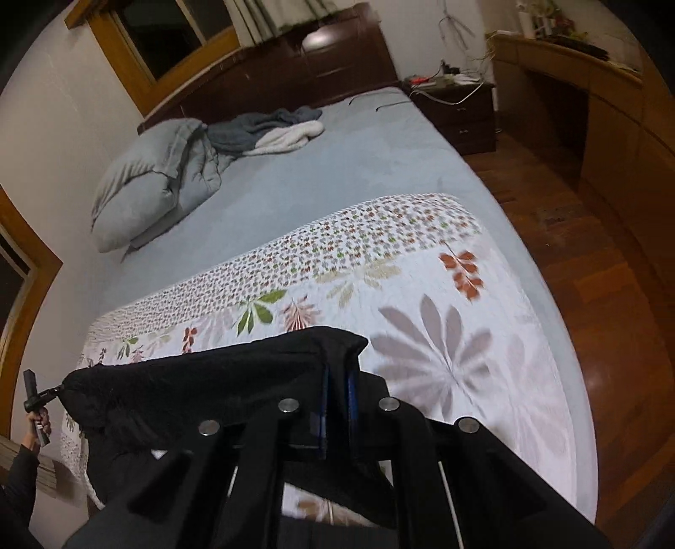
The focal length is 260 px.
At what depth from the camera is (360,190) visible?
0.60 m

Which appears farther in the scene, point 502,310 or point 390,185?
point 390,185

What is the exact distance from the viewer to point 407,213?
0.48 m

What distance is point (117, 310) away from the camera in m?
0.81

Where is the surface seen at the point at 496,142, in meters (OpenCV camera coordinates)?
(1.083, -0.982, 1.291)

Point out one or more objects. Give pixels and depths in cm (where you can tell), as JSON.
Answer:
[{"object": "pants", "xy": [203, 389]}, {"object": "pale blue sheet", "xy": [317, 169], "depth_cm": 75.9}, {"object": "quilt", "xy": [422, 338], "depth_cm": 33.3}, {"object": "folded grey duvet", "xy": [148, 182], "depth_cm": 82.2}]

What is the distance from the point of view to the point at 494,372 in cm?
26.8

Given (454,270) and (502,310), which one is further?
(454,270)

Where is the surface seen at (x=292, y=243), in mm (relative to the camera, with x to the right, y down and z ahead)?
(-97, -101, 575)

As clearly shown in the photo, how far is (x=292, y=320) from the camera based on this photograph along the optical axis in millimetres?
443

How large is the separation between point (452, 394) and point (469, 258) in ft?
0.71

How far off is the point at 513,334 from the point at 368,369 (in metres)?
0.21

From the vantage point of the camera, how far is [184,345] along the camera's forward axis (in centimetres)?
54.4

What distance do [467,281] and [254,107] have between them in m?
1.63

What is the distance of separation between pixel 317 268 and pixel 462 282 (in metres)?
0.26

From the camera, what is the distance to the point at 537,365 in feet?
0.81

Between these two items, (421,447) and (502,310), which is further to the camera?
(502,310)

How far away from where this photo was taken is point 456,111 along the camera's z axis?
110.5cm
